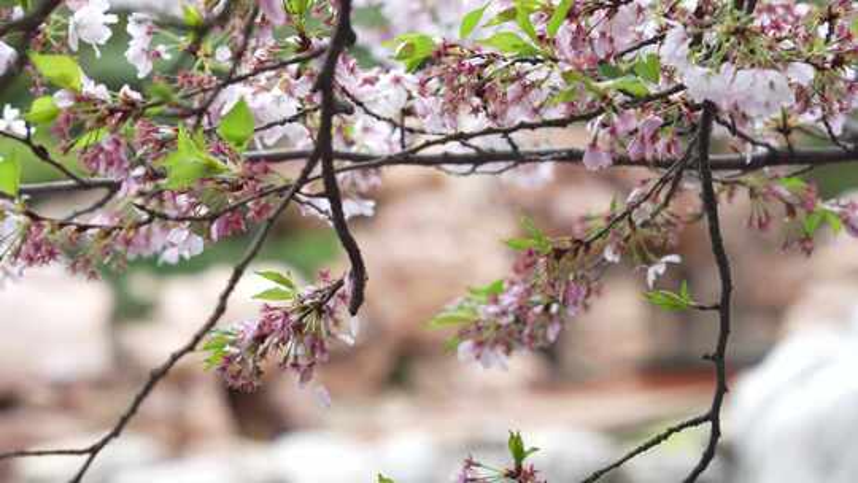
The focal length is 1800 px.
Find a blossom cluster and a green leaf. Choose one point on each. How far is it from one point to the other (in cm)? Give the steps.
Blossom cluster: pixel (285, 332), depth ≈ 152.5 cm
Green leaf: pixel (189, 162), depth ≈ 144.5 cm
Offset in the image plane ≈ 15.7 cm
Depth offset = 152.5 - 144.5 = 8.0 cm
Straight-line distance = √(offset in the image plane² + depth offset²) = √(15.7² + 8.0²) = 17.6 cm
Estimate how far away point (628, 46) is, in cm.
155.9
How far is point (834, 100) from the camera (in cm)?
152.2
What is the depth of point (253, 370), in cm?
152.0
